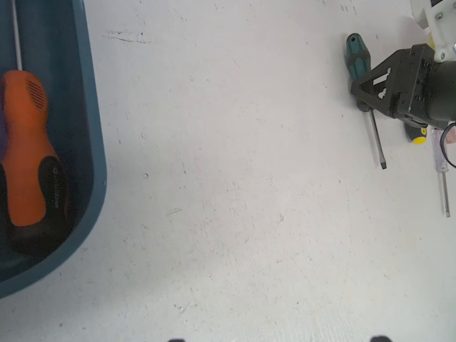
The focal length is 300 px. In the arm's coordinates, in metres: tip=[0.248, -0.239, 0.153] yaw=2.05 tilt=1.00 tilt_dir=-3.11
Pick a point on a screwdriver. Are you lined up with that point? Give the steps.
Screwdriver: pixel (33, 185)
Going straight down, the gripper lands at: (147, 322)
Offset right in the picture ≈ -0.079 m
Offset up in the picture ≈ 0.066 m
Picture right, in the arm's axes = (cos(yaw), sin(yaw)) = (cos(2.05), sin(2.05)) = (-0.461, 0.887)
Picture up, in the arm's axes = (-sin(yaw), cos(yaw)) = (-0.887, -0.461)
Move = offset right × picture right + offset up × picture up = -0.079 × (-0.461, 0.887) + 0.066 × (-0.887, -0.461) = (-0.022, -0.100) m
New position = tip + move = (0.248, -0.239) + (-0.022, -0.100) = (0.226, -0.339) m
Length of the move = √((-0.022)² + (-0.100)²) = 0.102 m
Lined up (within 0.02 m)? 0.102 ≥ 0.02, so no
